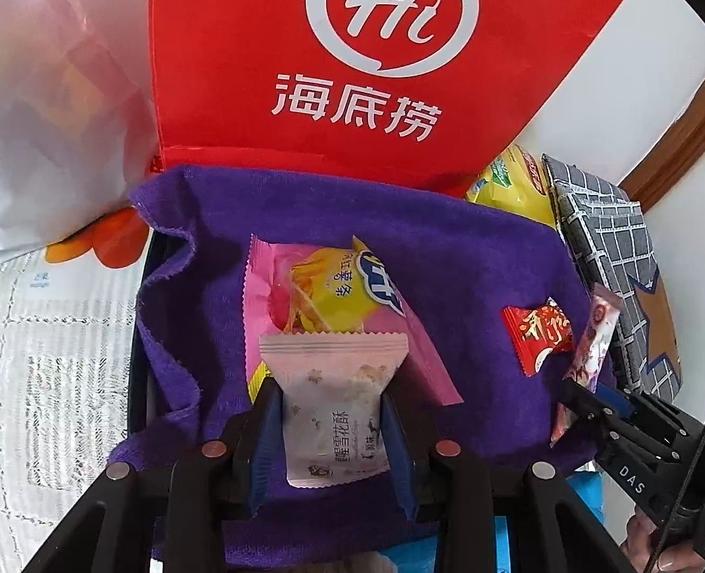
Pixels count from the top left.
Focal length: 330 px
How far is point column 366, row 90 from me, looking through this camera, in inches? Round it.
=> Close to 6 inches.
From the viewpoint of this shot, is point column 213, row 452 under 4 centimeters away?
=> no
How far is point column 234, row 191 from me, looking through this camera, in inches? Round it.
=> I'd say 7 inches.
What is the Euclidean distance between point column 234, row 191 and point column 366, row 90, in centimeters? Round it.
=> Around 10 centimeters, point to point.
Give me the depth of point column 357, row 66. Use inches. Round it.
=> Point column 357, row 66 sits about 5 inches away.
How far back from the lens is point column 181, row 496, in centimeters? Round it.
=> Close to 5 centimeters.
